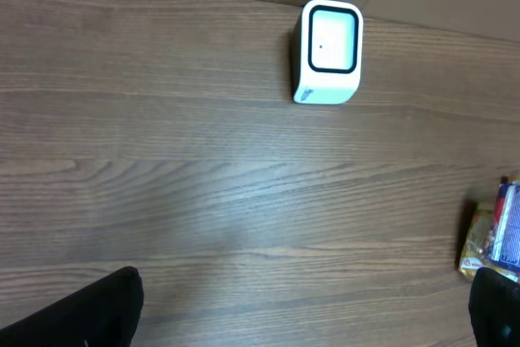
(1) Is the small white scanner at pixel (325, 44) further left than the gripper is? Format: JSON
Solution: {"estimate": false}
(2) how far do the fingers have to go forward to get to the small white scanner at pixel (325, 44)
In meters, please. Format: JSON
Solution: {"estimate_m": 0.384}
